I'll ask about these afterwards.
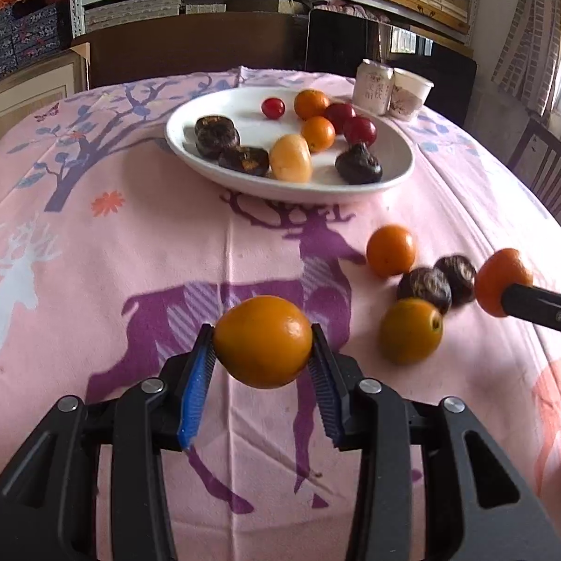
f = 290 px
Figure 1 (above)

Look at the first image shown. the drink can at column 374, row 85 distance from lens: 0.368 metres
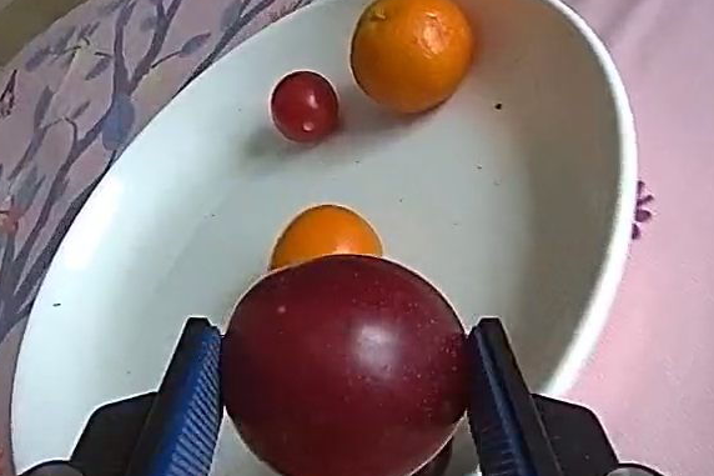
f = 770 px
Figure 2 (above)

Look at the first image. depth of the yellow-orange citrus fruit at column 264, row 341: 0.096 metres
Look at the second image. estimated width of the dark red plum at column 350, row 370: 0.038 metres
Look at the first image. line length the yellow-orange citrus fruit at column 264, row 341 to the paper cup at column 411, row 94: 0.473 metres
